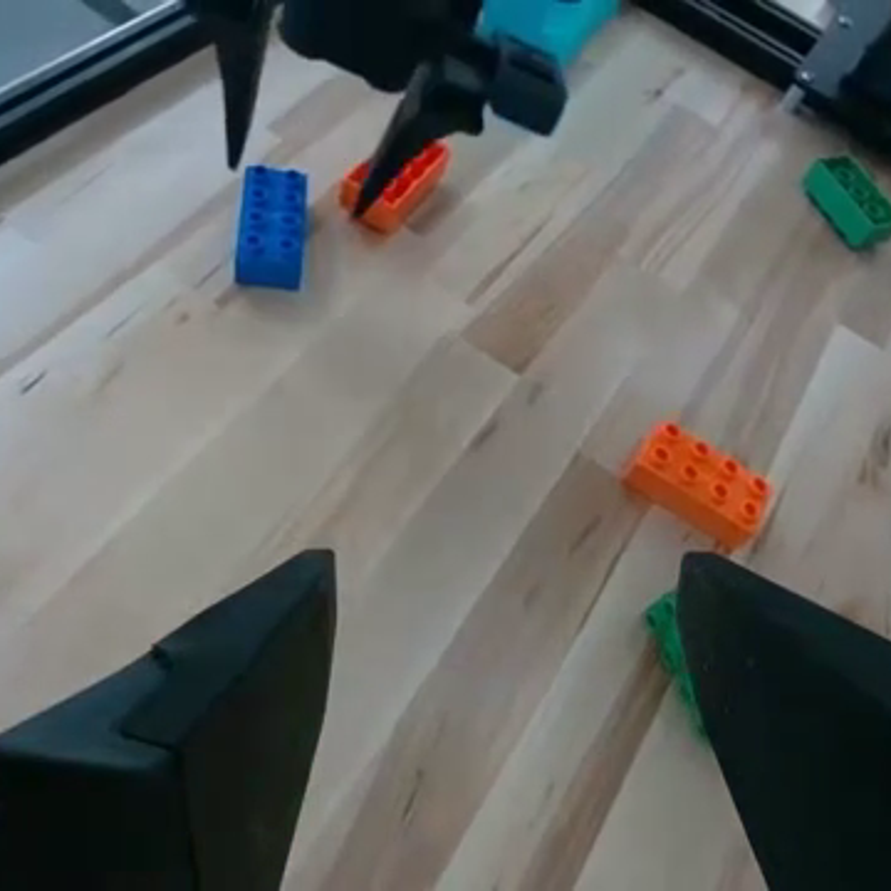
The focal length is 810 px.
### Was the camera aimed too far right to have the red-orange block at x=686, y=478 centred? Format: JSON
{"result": "no"}

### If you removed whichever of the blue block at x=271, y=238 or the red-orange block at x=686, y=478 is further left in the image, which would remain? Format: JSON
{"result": "the red-orange block"}

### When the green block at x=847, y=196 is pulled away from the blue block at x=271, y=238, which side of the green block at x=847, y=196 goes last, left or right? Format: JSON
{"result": "left"}

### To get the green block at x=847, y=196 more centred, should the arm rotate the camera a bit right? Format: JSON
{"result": "yes"}

